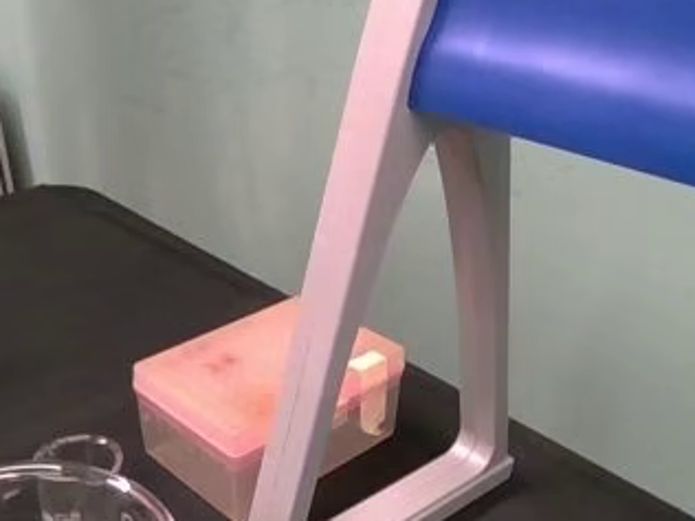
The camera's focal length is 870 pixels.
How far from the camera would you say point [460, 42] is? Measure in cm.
27.8 cm.

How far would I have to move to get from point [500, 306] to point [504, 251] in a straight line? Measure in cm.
2.7 cm.

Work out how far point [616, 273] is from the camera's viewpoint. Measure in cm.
72.8 cm.

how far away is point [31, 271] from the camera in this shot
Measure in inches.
25.1 in.

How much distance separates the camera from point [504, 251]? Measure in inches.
14.3 in.

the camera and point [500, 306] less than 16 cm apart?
No.

